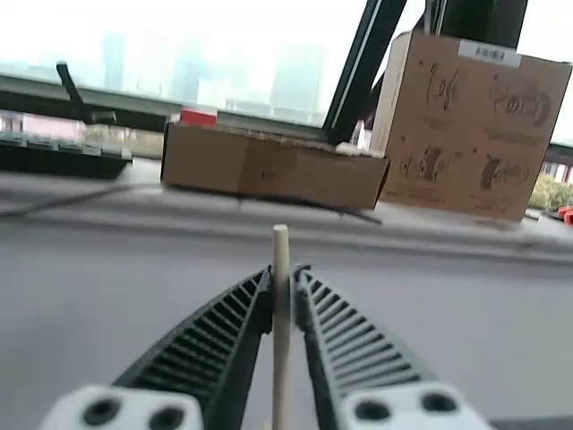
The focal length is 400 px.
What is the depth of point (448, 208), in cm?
46.5
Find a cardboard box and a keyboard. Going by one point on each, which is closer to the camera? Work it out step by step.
Cardboard box: at (468, 109), depth ~ 43.6 cm
Keyboard: at (24, 152), depth ~ 29.1 cm
Comparison: 29.1 < 43.6
Answer: keyboard
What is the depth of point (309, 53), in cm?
71.0
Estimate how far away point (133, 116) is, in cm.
66.9
